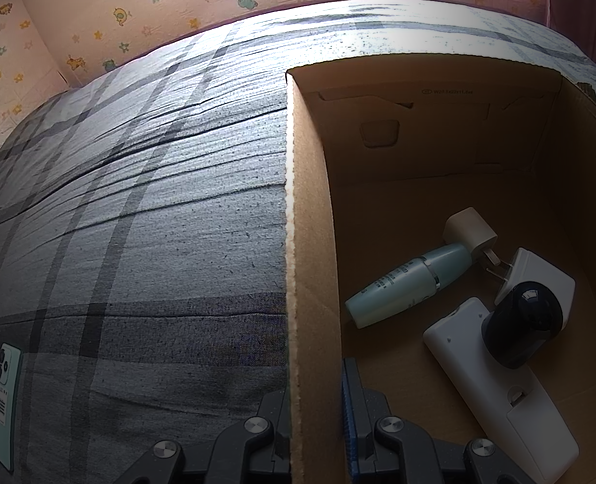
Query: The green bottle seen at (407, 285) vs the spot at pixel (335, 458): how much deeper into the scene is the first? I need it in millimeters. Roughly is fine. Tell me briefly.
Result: 89 millimetres.
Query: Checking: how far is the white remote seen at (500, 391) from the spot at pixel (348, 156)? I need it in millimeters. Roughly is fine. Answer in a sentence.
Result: It's about 198 millimetres.
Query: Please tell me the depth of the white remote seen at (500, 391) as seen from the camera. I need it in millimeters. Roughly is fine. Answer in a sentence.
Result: It's roughly 121 millimetres from the lens.
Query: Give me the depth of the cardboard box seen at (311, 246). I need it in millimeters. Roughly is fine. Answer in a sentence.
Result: I'd estimate 108 millimetres.
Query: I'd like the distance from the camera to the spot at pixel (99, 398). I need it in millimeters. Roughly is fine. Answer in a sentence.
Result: It's 185 millimetres away.
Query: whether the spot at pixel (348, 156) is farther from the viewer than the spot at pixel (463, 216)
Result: yes
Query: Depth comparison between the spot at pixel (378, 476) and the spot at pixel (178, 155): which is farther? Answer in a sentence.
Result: The spot at pixel (178, 155) is deeper.
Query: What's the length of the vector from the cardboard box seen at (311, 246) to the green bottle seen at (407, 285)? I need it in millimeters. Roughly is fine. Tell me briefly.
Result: Looks like 88 millimetres.
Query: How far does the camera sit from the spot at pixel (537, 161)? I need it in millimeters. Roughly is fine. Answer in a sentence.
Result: It's 209 millimetres away.
